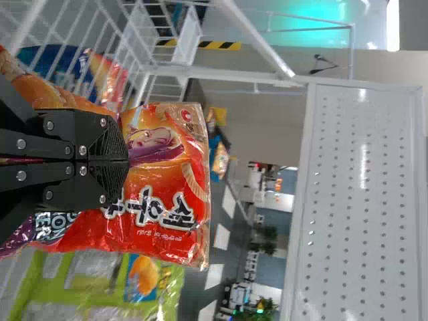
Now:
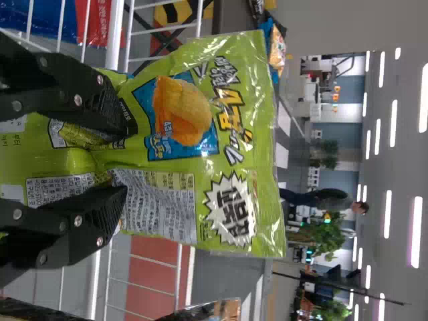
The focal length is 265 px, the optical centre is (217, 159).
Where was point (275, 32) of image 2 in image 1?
[220, 147]
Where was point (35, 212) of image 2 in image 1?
on the gripper
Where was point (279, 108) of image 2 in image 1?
[225, 190]
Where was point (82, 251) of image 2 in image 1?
on the gripper
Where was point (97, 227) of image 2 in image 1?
on the gripper
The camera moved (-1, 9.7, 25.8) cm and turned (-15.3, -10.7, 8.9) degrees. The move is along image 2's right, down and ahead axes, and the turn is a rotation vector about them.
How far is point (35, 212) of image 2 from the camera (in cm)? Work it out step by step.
In image 1: it moves with the camera, so can't triangulate
Estimated depth ≈ 10.3 cm
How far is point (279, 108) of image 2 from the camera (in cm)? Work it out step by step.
In image 1: (225, 190)
Lens distortion: small
Without the rotation = (225, 190) rotated by (15.3, 10.7, -8.9) degrees = (275, 113)
Disparity in y = 113 - 108 = 5 px, too small to triangulate
Estimated depth ≈ 584.2 cm
